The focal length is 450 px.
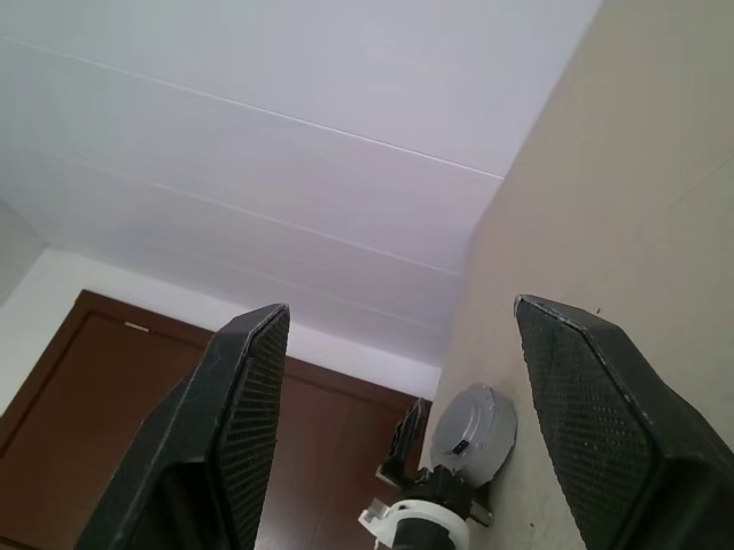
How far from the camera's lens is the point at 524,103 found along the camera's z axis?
0.678m

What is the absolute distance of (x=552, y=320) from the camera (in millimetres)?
86

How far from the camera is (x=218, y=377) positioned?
0.067 meters

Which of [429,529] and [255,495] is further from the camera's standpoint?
[429,529]

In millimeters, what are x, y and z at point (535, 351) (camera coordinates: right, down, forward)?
(36, 16, 95)

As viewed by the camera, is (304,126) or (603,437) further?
(304,126)

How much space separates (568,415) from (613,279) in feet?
0.812

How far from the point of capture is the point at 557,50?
594 mm

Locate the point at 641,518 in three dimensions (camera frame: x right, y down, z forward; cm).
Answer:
(3.8, 3.4, 6.1)

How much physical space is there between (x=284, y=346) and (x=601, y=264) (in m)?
0.284

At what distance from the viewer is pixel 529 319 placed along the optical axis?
97mm

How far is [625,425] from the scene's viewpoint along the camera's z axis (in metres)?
0.062

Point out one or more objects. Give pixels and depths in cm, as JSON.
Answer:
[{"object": "housing", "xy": [474, 426], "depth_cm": 37.8}]

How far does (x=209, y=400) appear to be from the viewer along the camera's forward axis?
63 mm

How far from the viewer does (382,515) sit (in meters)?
0.365

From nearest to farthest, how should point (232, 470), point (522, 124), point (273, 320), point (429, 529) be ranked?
point (232, 470), point (273, 320), point (429, 529), point (522, 124)

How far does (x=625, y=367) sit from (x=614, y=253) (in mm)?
265

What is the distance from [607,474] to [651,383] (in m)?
0.015
